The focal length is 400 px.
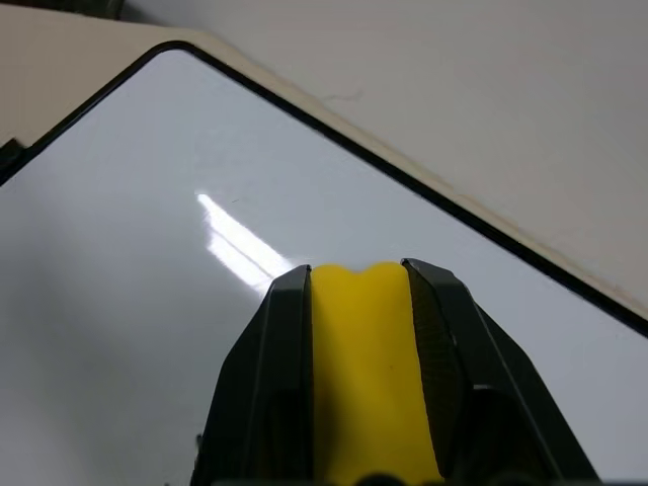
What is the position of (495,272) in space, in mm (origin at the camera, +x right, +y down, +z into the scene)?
(48, 8, 108)

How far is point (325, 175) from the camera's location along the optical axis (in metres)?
0.124

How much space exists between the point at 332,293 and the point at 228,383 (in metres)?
0.041

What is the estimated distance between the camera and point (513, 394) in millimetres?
60

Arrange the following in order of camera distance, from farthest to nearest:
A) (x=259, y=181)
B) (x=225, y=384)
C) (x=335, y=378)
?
(x=259, y=181), (x=335, y=378), (x=225, y=384)

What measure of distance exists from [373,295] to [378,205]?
32 millimetres

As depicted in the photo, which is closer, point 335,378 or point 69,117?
point 335,378

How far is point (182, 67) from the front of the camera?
0.140 metres

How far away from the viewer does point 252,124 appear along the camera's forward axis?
131 millimetres

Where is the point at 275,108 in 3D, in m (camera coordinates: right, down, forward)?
(-0.014, -0.045, 0.134)

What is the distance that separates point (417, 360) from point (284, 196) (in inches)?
2.41

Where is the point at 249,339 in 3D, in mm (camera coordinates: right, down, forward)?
(-12, 17, 71)

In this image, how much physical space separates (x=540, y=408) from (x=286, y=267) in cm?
7.1

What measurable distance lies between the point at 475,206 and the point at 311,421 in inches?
3.20

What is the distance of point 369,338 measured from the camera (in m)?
0.093

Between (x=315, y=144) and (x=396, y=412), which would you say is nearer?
(x=396, y=412)

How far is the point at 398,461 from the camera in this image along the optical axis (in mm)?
78

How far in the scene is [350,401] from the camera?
8.6 centimetres

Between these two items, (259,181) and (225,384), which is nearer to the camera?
(225,384)

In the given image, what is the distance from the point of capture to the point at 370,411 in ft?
0.277

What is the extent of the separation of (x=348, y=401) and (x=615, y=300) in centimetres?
7.7

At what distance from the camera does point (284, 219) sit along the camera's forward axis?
119mm

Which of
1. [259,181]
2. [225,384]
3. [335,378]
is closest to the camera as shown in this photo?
[225,384]
